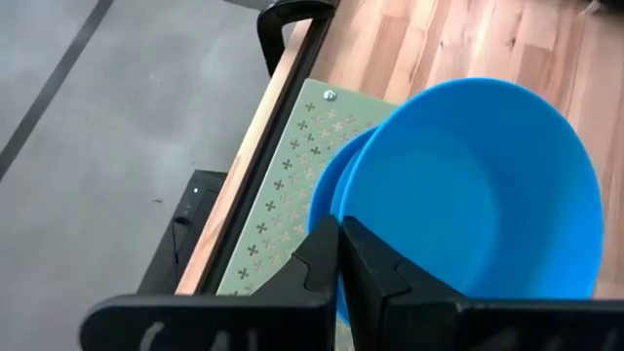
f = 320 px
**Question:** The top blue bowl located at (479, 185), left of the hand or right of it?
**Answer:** Right, as far as I can tell.

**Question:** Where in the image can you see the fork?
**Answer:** I can't answer that: there isn't a fork in the photo.

